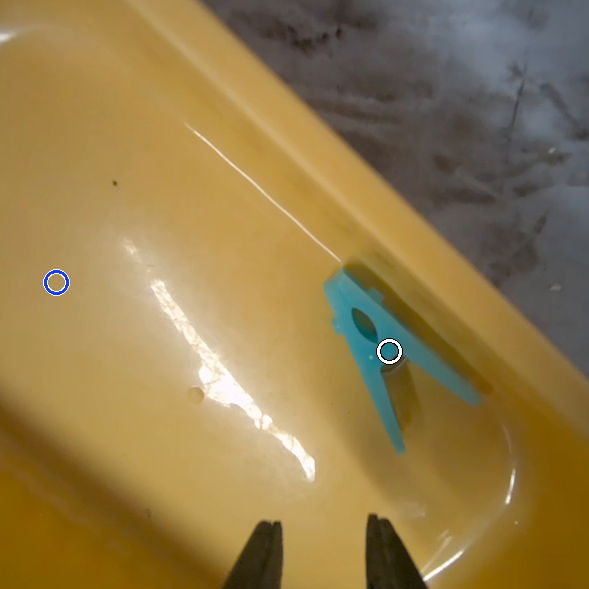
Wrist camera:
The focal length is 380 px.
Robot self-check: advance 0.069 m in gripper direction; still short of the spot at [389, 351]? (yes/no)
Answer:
No
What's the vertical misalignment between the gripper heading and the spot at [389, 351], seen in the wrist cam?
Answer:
I'd say 0.032 m up.
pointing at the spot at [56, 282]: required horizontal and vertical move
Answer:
Just 0.088 m to the left and 0.045 m up.
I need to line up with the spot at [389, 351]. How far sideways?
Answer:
From here, 0.018 m to the right.
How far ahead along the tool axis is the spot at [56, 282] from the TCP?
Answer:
That'd be 0.052 m.
